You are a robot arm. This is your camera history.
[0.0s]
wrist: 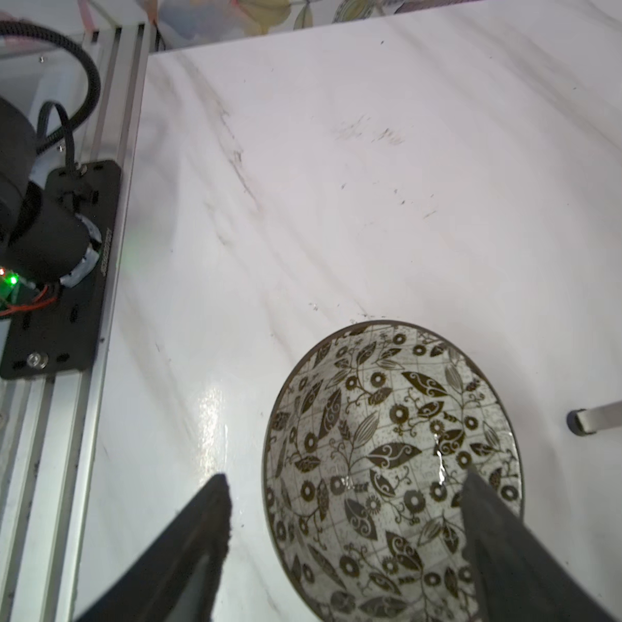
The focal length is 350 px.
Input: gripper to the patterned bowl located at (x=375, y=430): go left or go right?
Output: The patterned bowl located at (x=375, y=430)? right.
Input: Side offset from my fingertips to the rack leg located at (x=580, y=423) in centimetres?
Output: 16.0cm right.
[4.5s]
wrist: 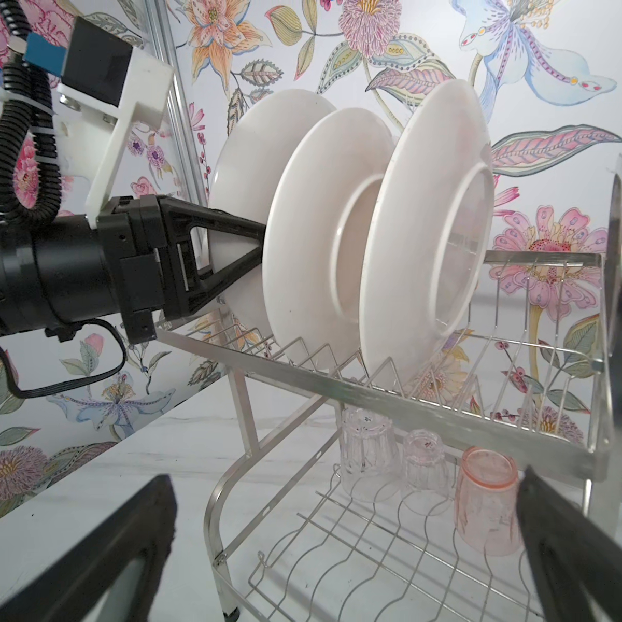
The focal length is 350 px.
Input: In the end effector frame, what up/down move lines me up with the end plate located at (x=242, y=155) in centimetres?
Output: Should be 5.9cm up.
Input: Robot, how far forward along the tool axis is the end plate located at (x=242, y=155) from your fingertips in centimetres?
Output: 19.7cm along the approach axis.
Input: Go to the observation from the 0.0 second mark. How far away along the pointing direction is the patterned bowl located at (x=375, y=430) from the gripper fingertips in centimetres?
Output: Around 8.2cm to go.
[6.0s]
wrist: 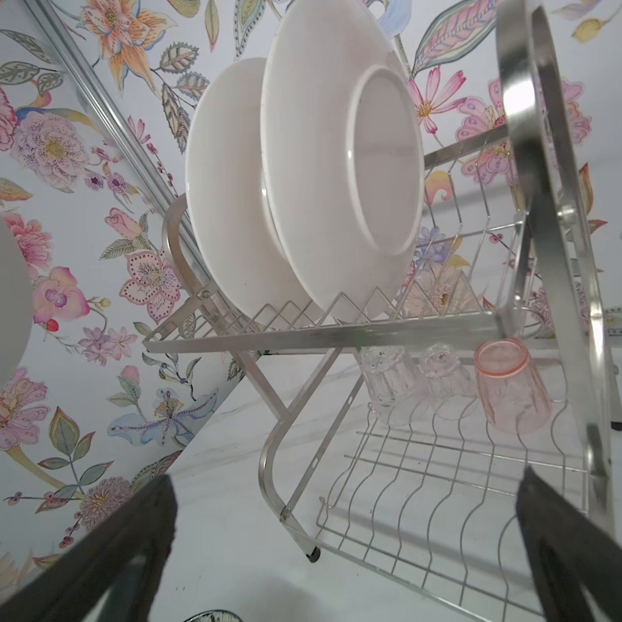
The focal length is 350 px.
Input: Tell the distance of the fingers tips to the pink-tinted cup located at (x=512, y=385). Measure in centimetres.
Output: That's about 32.5cm.
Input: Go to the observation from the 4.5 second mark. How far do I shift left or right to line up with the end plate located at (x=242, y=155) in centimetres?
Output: 6.6cm left, more or less.
